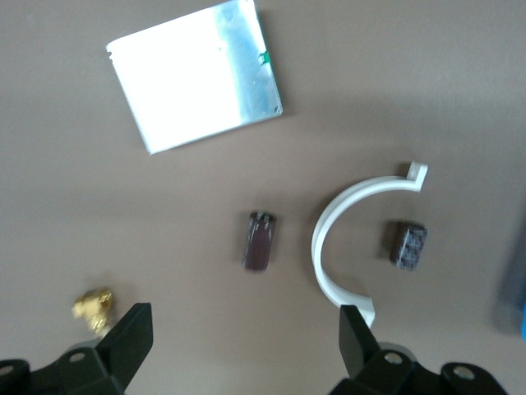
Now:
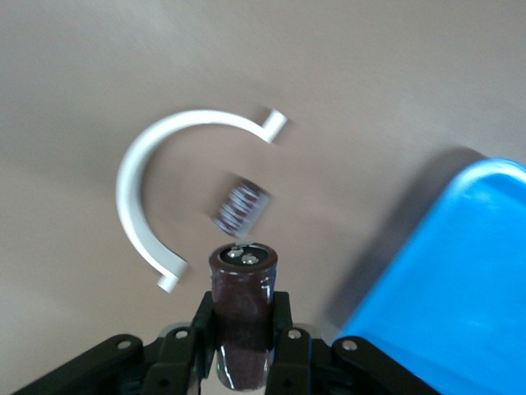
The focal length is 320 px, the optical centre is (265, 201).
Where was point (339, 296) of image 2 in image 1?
[508, 284]
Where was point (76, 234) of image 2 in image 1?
[280, 308]
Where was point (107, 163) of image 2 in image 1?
[291, 248]
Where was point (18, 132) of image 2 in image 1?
[220, 250]
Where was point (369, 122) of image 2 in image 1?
[494, 141]
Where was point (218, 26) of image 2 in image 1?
[352, 119]
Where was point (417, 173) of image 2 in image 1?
out of view
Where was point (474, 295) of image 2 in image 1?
out of view
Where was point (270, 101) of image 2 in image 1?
[408, 156]
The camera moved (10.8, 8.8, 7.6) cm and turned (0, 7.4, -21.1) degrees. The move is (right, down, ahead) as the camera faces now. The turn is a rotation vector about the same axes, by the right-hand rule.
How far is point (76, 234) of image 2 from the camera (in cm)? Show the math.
In image 1: (280, 308)
Lens distortion: small
With the camera's turn undone = (280, 308) rotated by (0, -7.4, 21.1) degrees = (200, 300)
Disparity in x = 200 - 76 = 124 px
Pixels from centre = 200 - 265 = -65 px
Depth = (focal length * move right - pixels from centre * move ahead) / disparity = (320 * 10.8 - (-65) * 7.6) / 124 = (3456 - (-494)) / 124 = 3950 / 124 = 31.9 cm
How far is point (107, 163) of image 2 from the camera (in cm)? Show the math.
In image 1: (291, 248)
Lens distortion: small
With the camera's turn undone = (291, 248) rotated by (0, -7.4, 21.1) degrees = (232, 247)
Disparity in x = 232 - 107 = 125 px
Pixels from centre = 232 - 265 = -33 px
Depth = (focal length * move right - pixels from centre * move ahead) / disparity = (320 * 10.8 - (-33) * 7.6) / 125 = (3456 - (-250.8)) / 125 = 3706.8 / 125 = 29.7 cm
